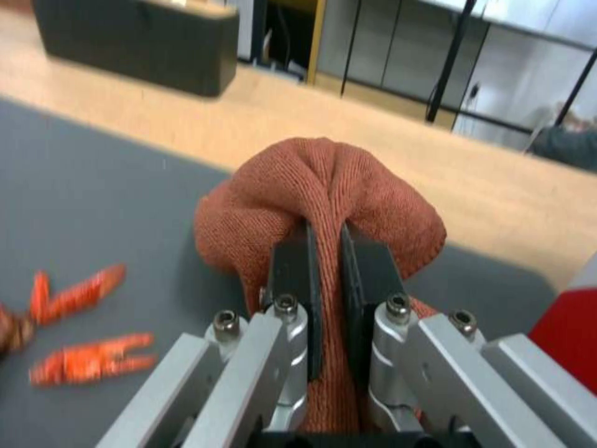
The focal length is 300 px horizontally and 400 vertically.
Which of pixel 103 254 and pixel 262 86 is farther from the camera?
pixel 262 86

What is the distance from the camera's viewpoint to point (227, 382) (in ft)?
0.216

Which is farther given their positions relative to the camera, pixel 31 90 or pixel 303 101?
pixel 303 101

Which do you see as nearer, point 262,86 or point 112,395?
point 112,395

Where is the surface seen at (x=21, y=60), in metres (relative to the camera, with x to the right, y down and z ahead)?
(-0.337, -0.149, 0.365)

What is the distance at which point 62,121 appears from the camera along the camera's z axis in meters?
0.295

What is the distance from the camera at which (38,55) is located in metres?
0.382

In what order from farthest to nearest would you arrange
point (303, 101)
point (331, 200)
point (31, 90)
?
point (303, 101)
point (31, 90)
point (331, 200)

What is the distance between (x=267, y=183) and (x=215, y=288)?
0.085 m

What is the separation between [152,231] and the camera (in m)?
0.223

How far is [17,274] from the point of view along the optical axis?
0.591 feet

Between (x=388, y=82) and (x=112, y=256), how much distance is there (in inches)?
102.28

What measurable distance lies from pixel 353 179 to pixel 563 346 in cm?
14.7

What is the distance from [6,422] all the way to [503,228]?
1.321 feet

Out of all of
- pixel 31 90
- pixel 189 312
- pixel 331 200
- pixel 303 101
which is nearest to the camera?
pixel 331 200

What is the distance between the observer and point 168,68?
14.64 inches

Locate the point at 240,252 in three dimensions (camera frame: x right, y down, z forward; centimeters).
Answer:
(-2.8, 1.0, 14.5)

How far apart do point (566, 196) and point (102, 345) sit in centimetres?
53.1

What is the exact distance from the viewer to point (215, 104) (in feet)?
1.283

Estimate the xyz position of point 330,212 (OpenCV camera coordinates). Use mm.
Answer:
(13, -4, 129)

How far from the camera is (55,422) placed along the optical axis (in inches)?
5.36

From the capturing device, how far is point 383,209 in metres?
0.143

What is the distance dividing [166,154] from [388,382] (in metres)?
0.272
